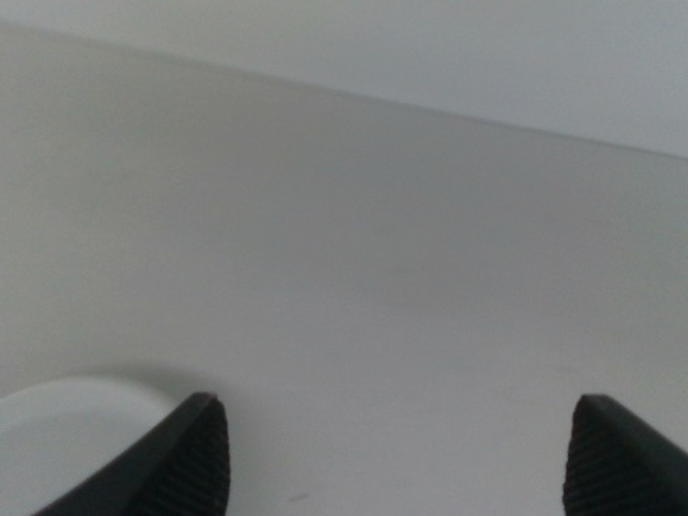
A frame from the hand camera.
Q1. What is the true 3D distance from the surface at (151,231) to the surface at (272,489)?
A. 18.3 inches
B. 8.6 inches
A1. B.

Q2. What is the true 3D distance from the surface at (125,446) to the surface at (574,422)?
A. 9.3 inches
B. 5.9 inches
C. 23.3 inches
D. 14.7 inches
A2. D.

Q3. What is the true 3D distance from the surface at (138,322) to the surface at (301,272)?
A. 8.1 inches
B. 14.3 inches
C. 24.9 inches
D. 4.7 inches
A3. D.

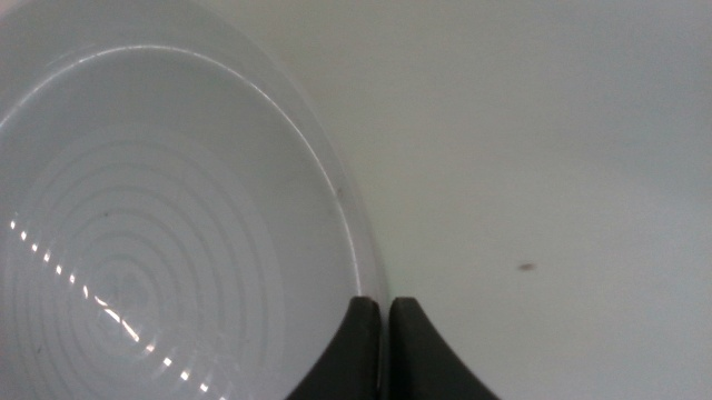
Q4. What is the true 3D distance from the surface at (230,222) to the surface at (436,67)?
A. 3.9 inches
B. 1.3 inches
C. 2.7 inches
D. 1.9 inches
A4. A.

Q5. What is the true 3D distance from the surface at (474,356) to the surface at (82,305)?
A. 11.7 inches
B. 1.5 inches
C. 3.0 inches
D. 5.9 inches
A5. D.

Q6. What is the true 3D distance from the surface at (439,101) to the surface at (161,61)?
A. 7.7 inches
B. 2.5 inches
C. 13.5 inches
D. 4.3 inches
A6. D.

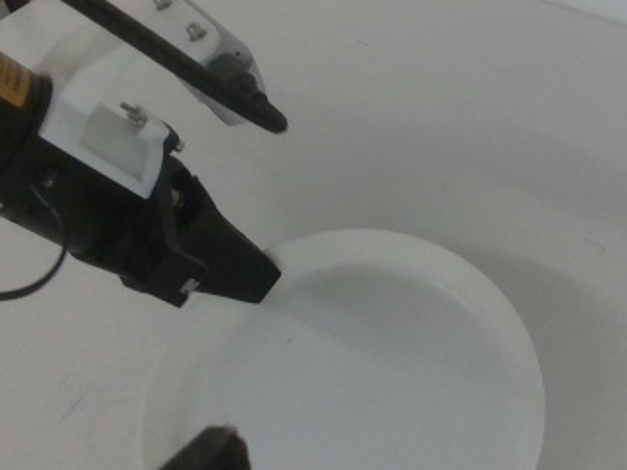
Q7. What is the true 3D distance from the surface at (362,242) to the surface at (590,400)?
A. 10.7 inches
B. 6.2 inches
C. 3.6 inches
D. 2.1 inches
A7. B.

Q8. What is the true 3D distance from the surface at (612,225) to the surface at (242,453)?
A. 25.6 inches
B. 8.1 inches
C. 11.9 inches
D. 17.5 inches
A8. D.

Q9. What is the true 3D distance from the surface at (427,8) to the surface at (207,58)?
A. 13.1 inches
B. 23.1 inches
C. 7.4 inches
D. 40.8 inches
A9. A.

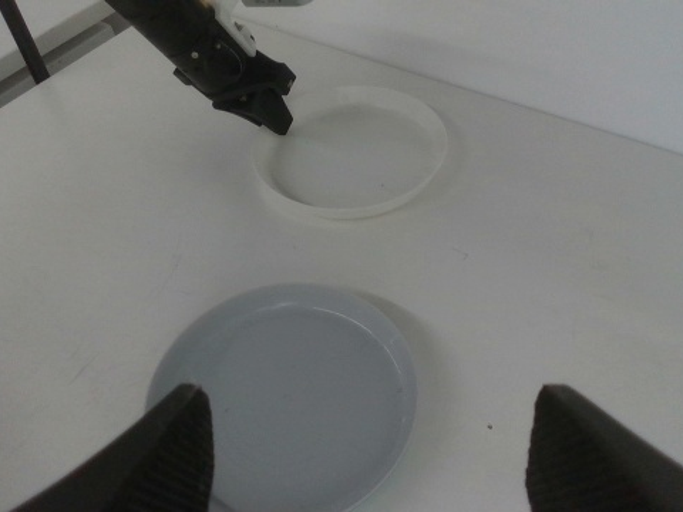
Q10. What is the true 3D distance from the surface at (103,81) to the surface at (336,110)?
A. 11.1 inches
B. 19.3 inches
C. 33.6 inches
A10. A.

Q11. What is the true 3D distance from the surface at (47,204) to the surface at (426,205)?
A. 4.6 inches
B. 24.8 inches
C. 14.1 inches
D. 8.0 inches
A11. C.

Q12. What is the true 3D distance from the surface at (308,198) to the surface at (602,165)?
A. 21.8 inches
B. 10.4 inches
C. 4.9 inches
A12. B.

